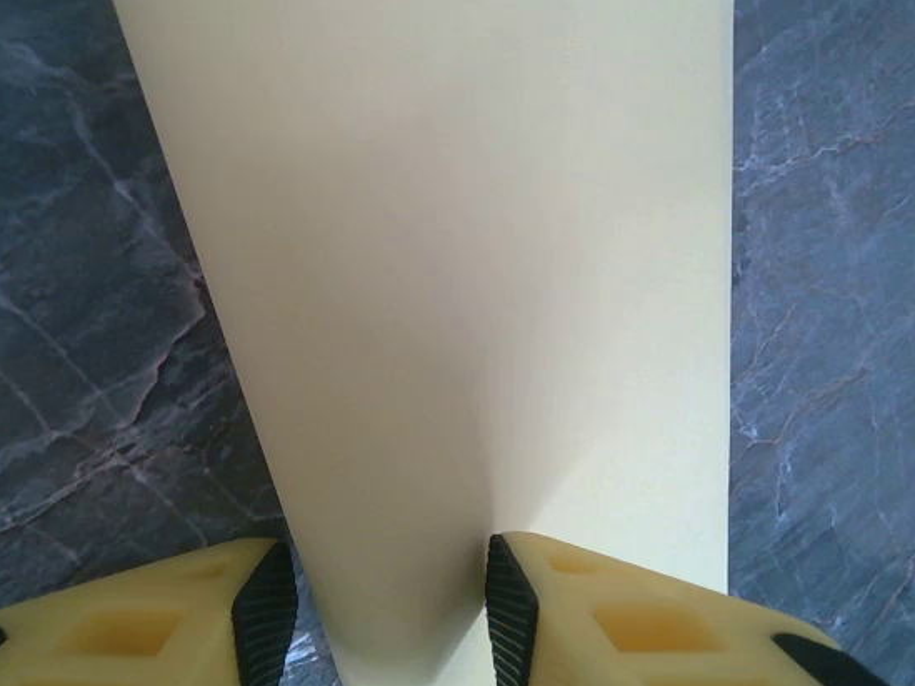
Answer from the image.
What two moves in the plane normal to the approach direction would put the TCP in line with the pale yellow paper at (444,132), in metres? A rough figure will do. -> I'd say 0.01 m right and 0.06 m up.
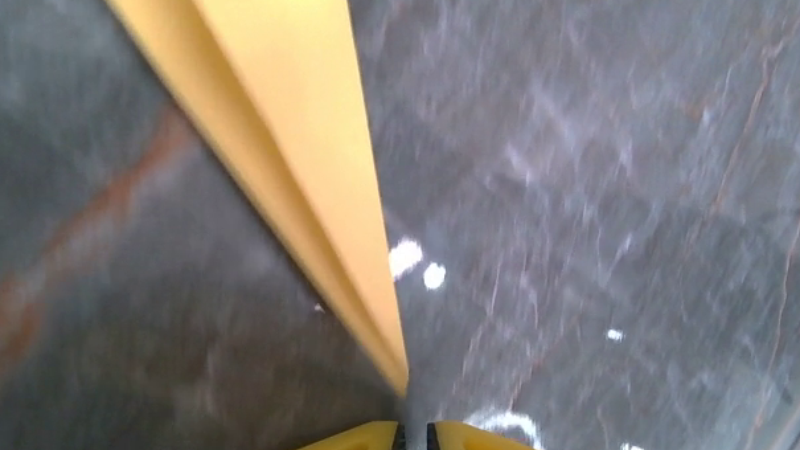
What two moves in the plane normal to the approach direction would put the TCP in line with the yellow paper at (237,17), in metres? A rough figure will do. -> I'd say 0.02 m left and 0.07 m up.
